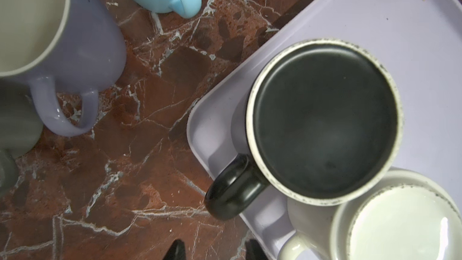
> If a grasp were aimed at the exact centre of this view, on which side of the purple mug @ (21, 22) would the gripper close, left or right?
Right.
> If the purple mug @ (21, 22) slides right in the image, does the sideways gap between it and the cream mug @ (388, 242) get smaller?
Yes.
> Would lifting the cream mug @ (388, 242) straight up in the picture leave it on the right side of the image?
Yes.
> If the black mug @ (320, 109) were moved to the opposite side of the gripper, would it then be to the left of the gripper from the camera's view?
Yes.
